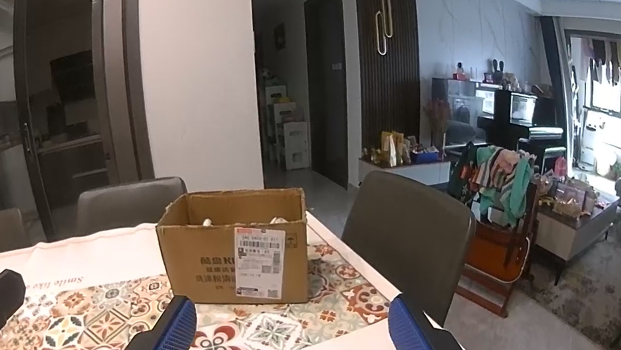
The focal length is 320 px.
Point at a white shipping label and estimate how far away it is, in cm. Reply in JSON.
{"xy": [259, 249], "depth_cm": 46.9}
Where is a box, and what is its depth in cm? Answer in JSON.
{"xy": [206, 261], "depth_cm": 48.1}
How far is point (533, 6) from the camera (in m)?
2.663
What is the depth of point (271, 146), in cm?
411.1
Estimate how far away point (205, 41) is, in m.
1.415
